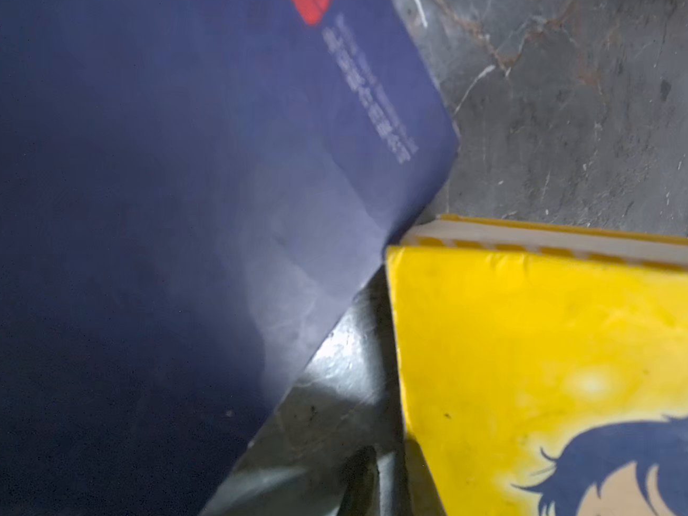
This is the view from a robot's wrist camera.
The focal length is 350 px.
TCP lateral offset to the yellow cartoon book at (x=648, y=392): Right 48 mm.
